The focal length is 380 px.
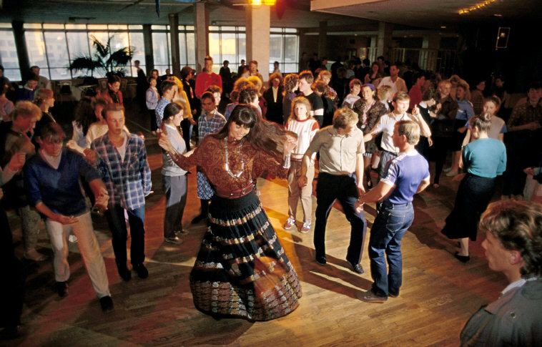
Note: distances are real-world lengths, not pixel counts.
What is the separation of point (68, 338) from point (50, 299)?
62cm

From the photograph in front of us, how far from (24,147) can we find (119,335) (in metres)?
1.87

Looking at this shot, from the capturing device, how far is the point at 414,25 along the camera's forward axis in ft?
52.4

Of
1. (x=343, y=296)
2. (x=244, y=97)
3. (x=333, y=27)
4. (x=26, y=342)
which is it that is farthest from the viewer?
(x=333, y=27)

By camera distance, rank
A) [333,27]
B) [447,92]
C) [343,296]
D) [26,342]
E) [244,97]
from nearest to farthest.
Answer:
1. [26,342]
2. [343,296]
3. [244,97]
4. [447,92]
5. [333,27]

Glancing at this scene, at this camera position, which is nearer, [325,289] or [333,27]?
[325,289]

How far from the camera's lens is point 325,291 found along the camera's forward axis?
3.55 m

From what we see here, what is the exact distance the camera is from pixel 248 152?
2906 mm

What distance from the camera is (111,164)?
3.25 meters

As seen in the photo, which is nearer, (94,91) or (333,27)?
(94,91)

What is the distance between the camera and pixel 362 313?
3268 millimetres

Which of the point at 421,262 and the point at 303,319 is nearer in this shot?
the point at 303,319

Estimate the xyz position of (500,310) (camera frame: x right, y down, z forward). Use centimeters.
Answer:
(85, 50, 142)

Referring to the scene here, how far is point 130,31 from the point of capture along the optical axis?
21.0 metres

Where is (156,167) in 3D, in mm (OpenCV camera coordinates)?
(-2094, -118, 7035)

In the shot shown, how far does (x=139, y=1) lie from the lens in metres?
11.8

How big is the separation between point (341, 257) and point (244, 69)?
573 centimetres

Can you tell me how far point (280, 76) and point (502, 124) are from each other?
12.4 ft

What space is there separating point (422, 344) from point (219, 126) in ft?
9.67

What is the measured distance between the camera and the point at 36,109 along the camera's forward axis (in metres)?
3.71

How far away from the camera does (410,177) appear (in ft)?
9.74

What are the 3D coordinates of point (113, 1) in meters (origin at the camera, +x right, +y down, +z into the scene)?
(-4.62, -5.05, 11.23)

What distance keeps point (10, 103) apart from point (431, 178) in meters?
6.78
